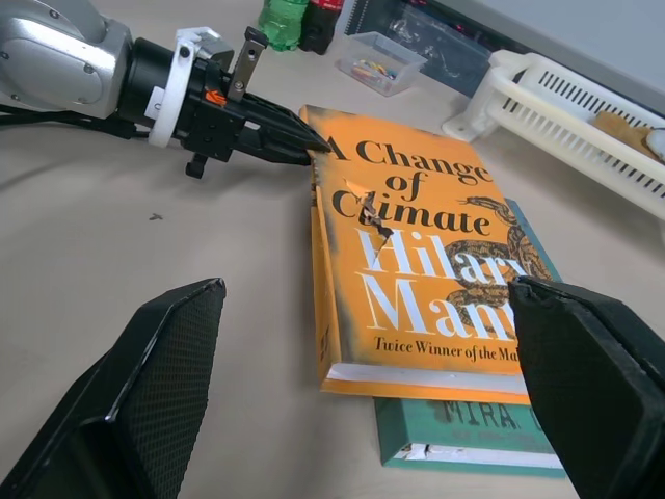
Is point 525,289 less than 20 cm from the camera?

Yes.

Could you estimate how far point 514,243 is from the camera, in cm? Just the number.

28.3

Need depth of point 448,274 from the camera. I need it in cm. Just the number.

24.2

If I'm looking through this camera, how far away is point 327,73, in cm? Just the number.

57.2

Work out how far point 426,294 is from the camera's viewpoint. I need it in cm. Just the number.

22.5

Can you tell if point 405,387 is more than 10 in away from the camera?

No.

